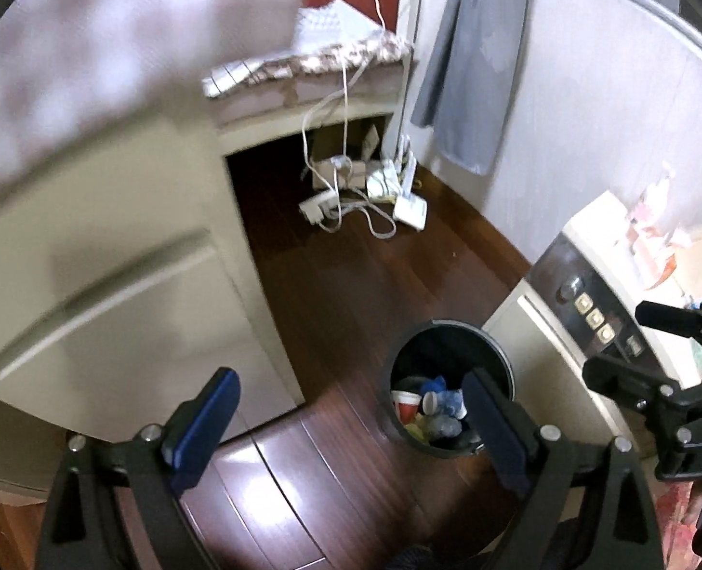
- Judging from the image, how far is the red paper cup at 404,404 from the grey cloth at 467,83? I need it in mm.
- Roughly 705 millimeters.
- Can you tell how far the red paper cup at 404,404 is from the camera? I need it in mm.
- Roughly 535 millimeters.
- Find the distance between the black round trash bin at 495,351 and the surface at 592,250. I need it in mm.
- Roughly 242 millimeters.
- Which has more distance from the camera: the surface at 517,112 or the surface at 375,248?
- The surface at 375,248.
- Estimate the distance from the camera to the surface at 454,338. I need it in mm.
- Roughly 520 millimeters.
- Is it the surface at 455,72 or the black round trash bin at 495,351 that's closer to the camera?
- The black round trash bin at 495,351.
